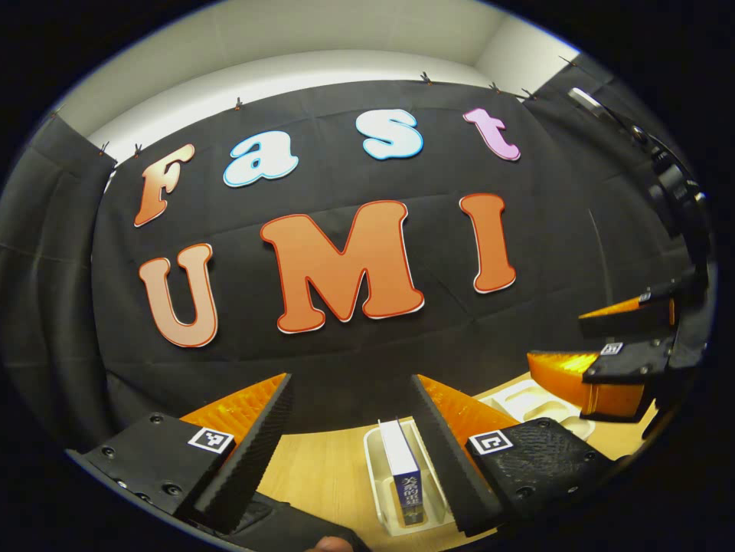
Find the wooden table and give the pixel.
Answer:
(319, 475)

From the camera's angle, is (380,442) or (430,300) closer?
(380,442)

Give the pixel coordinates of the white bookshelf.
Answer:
[374,475]

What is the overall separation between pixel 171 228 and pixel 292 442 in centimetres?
83.9

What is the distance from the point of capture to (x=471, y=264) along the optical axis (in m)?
0.645

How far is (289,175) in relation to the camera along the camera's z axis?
59.4 centimetres

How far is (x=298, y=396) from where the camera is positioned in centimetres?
58.8

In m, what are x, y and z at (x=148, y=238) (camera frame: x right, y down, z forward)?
(-0.703, -0.146, 0.549)

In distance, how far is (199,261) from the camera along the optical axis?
0.562m

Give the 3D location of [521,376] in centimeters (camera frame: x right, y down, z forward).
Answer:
(55.6, 39.4, 67.6)

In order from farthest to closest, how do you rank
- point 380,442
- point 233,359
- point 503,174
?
point 503,174
point 233,359
point 380,442

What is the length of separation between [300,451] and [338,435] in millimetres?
136

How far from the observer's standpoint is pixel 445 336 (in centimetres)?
64.1

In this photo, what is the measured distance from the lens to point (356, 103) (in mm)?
622

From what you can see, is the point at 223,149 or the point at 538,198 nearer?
the point at 223,149

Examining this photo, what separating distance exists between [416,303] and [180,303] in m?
0.671

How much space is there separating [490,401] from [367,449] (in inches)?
10.71

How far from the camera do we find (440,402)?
10.4 cm

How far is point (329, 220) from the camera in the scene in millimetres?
597
